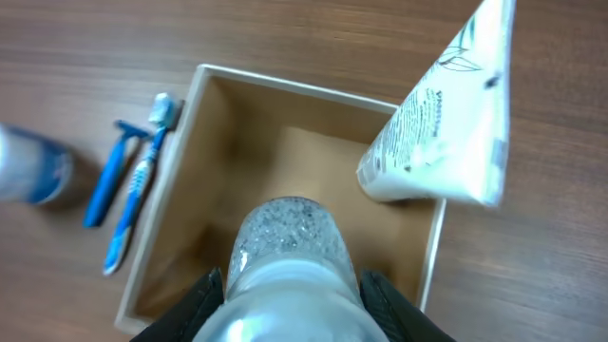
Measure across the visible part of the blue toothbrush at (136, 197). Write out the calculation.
Real size ≈ 18.4 cm
Edge pixels: (114, 271), (169, 95)
Size in pixels = √((169 - 114)² + (271 - 95)²) = 184 px
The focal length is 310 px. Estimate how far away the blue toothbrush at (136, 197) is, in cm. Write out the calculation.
Depth = focal length × real size / size in pixels = 310 × 18.4 / 184 = 31.0 cm
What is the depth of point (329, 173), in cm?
30.3
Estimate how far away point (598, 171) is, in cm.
28.5
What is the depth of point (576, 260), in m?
0.28
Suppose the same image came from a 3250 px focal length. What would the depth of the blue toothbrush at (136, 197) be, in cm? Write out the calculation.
Depth = focal length × real size / size in pixels = 3250 × 18.4 / 184 = 325.0 cm
